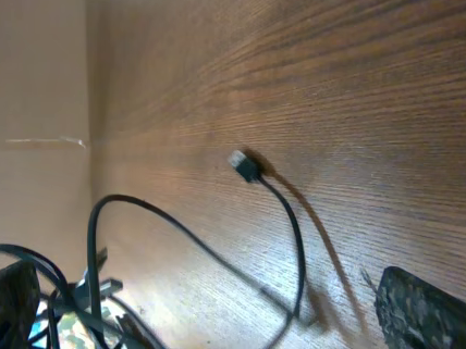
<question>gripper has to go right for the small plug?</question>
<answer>yes</answer>
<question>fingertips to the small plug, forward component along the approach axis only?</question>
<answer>around 0.158m</answer>
